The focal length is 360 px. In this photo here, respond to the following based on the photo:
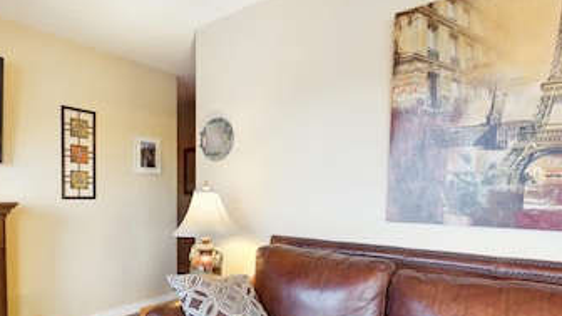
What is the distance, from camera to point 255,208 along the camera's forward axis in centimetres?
253

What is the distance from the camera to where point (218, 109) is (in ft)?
9.14

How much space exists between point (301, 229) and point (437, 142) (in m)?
0.87

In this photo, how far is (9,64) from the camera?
7.62ft

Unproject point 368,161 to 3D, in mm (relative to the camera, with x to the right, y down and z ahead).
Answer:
(438, 43, 2132)

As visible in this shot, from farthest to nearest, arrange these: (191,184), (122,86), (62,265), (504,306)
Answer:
1. (191,184)
2. (122,86)
3. (62,265)
4. (504,306)

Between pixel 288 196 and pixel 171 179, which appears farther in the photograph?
pixel 171 179

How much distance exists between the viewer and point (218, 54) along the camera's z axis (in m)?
2.81

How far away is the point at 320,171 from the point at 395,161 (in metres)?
0.43

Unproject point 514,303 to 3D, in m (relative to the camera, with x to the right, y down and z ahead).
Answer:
(0.78, 0.53, 1.39)

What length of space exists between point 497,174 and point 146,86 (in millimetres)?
2858

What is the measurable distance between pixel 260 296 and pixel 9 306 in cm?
195

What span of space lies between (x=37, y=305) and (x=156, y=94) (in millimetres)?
2223

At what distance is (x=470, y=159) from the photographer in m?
1.89

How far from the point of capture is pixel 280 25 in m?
2.54

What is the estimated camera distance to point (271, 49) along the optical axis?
2562mm

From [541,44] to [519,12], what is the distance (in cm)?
17

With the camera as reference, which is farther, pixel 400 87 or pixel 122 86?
pixel 122 86

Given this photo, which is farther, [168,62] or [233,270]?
[168,62]

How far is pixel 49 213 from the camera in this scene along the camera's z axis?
8.12ft

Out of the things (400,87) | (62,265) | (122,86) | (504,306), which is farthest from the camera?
(122,86)

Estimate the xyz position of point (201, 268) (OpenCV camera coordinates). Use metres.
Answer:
(-0.54, 0.74, 2.23)

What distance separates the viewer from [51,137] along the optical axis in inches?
99.9
